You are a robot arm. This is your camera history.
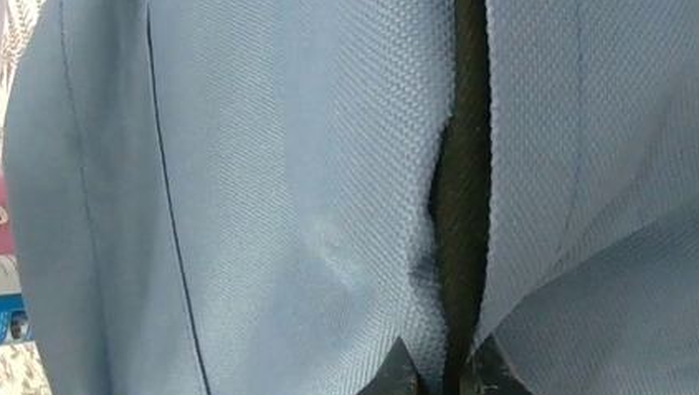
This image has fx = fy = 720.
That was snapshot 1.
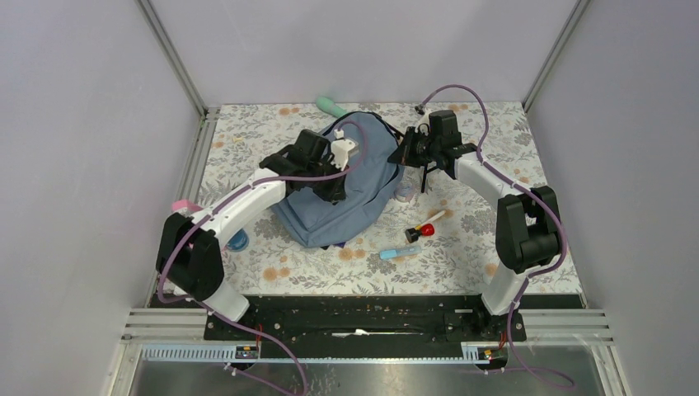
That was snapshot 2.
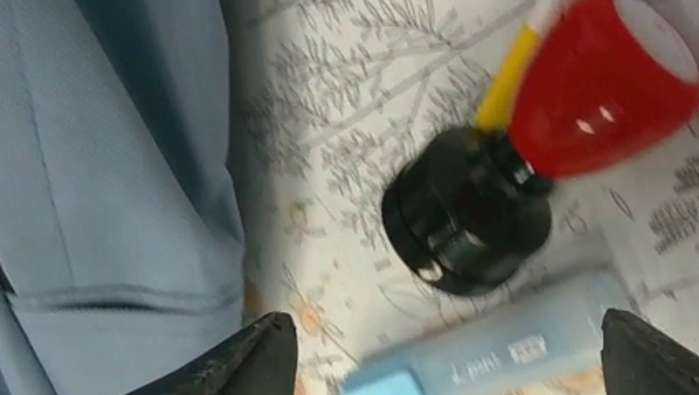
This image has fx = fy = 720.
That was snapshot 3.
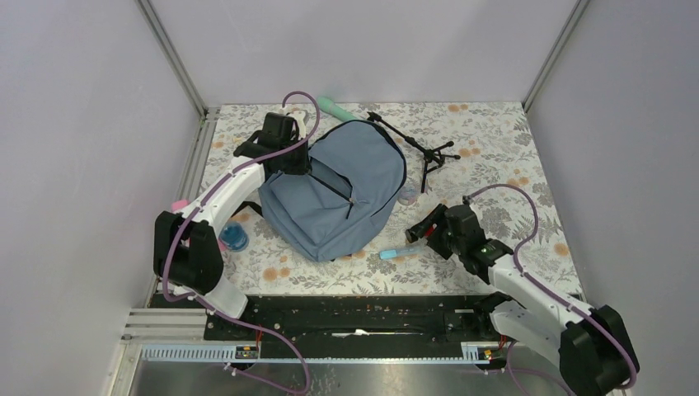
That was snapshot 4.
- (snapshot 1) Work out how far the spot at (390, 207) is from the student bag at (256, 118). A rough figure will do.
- 4 inches
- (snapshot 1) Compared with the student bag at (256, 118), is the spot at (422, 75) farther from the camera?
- no
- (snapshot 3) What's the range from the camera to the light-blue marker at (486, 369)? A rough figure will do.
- 8 inches
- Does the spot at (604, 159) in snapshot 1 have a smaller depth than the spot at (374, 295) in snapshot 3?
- yes
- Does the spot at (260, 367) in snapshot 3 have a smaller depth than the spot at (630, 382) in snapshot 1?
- yes
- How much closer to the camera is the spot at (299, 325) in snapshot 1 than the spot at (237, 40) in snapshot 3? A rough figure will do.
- 4 inches
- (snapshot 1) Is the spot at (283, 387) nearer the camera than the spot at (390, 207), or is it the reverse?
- the spot at (390, 207)
